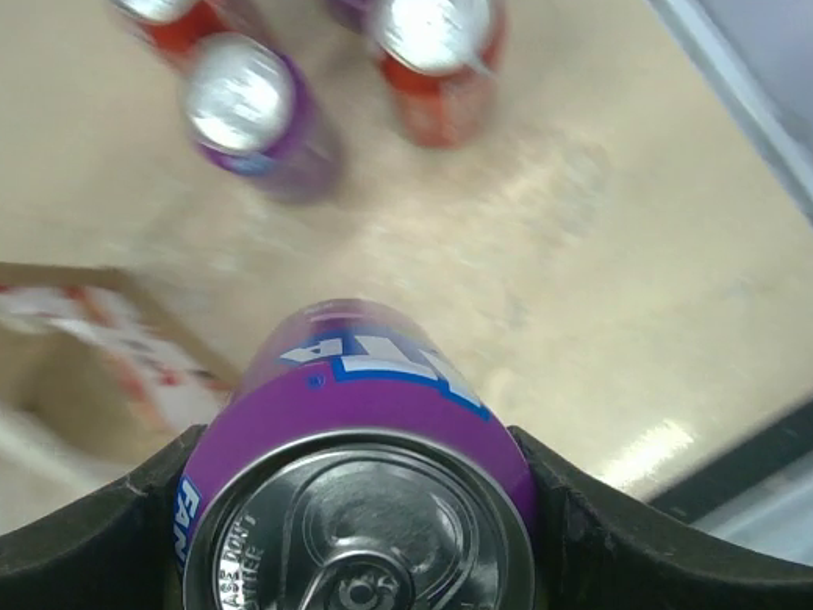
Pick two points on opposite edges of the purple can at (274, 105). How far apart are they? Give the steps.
True span ≈ 5.8 cm
Edge pixels: (236, 173), (296, 69)
Apparent span = √((296 - 236)² + (173 - 69)²) = 120 px
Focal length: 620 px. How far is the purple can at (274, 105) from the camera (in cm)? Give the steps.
Depth = focal length · true span / apparent span = 620 · 5.8 / 120 = 30.0 cm
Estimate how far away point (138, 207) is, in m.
0.42
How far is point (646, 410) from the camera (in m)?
0.39
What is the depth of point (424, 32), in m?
0.27
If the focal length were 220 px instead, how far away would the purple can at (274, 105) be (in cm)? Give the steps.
Depth = focal length · true span / apparent span = 220 · 5.8 / 120 = 10.6 cm
